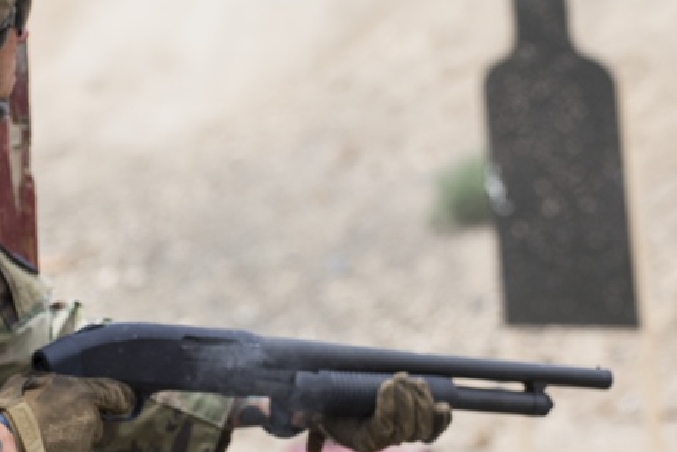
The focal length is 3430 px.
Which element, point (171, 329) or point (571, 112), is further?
point (571, 112)

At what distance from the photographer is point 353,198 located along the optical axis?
92.5 feet

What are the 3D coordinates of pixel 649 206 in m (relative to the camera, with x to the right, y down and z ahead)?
(2.27, -0.14, 25.12)

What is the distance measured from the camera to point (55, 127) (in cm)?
3466

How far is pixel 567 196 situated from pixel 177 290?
1176 centimetres

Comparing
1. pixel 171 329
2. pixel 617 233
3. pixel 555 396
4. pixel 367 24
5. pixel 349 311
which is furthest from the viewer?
pixel 367 24

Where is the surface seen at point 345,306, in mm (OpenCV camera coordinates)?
(48, 592, 25110)

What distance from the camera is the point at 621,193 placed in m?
15.2

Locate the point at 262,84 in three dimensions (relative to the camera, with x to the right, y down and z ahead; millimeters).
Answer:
(-727, -1355, 32908)

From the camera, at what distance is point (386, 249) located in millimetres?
26336

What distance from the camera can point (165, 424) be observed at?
5580 mm

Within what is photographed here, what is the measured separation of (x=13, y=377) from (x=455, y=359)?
84 centimetres

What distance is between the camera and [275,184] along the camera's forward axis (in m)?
29.4

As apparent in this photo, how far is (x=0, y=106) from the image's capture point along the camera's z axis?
4.94 meters

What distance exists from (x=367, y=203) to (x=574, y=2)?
370 cm

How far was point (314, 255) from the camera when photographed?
26734 millimetres

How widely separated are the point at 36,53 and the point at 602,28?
1081cm

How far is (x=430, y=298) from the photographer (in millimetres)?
24823

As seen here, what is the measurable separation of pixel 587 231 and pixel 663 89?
12468 millimetres

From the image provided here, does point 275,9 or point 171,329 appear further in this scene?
point 275,9

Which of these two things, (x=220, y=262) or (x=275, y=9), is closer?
(x=220, y=262)

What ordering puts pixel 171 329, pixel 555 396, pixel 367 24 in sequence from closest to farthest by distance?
pixel 171 329 < pixel 555 396 < pixel 367 24

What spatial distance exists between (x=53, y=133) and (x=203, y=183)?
445cm
